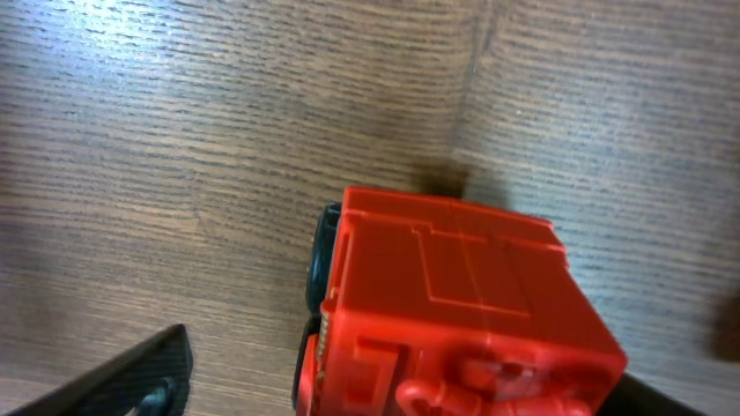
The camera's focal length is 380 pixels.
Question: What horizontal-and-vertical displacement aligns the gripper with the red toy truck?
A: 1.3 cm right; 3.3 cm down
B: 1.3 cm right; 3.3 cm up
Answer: B

